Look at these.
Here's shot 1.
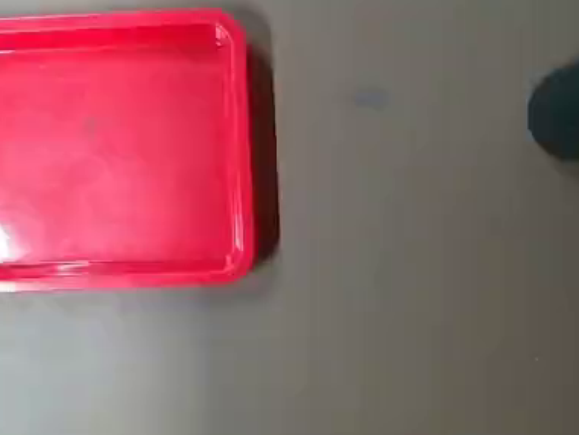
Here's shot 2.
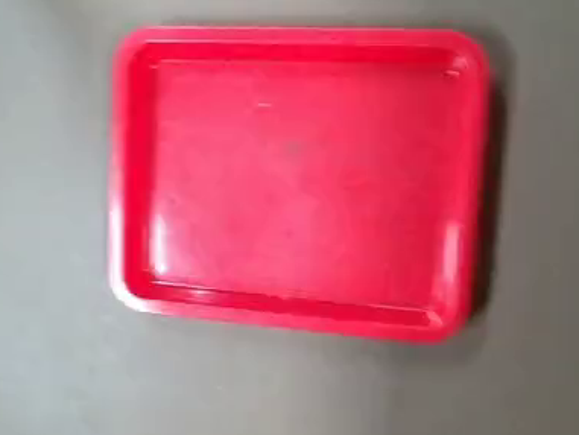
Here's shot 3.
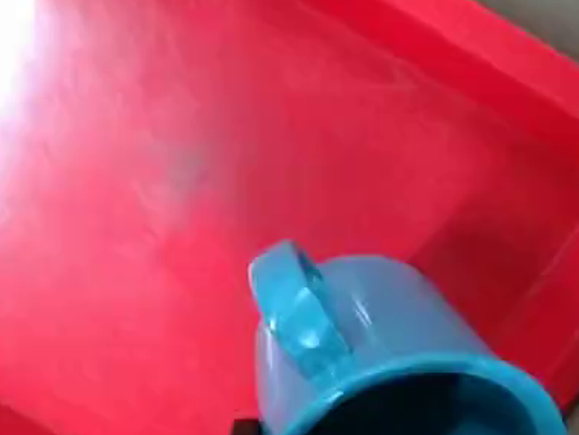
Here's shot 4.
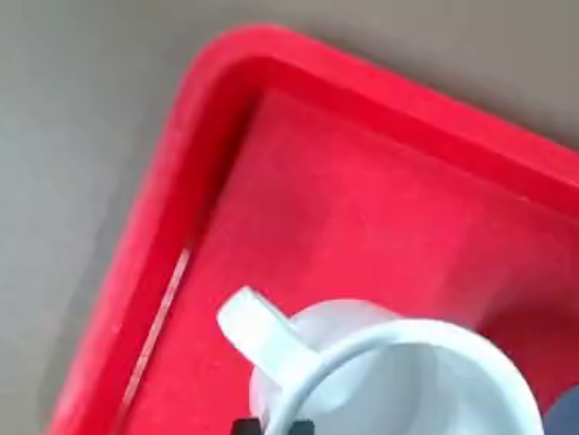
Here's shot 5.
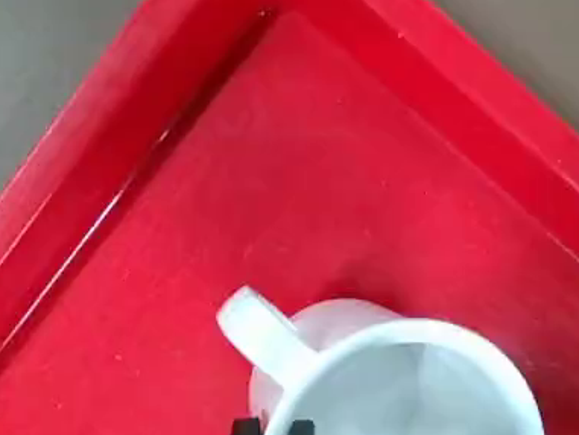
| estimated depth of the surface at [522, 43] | 212 millimetres |
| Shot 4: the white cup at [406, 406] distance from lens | 194 millimetres |
